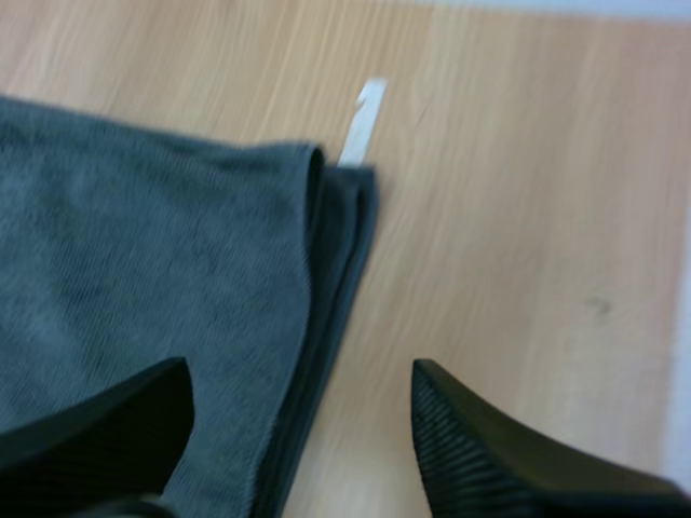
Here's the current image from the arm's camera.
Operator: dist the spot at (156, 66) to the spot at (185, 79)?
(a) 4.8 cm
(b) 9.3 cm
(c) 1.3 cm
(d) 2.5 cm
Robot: d
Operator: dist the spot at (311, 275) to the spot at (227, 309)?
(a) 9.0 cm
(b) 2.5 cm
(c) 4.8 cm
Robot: c
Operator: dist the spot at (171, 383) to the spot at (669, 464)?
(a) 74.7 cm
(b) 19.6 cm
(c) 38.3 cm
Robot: b
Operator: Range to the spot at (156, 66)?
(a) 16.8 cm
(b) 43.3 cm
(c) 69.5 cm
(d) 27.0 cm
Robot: d
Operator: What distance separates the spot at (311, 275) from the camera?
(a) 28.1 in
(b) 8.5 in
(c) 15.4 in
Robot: b
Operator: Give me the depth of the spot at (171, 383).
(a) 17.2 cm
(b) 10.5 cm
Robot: b
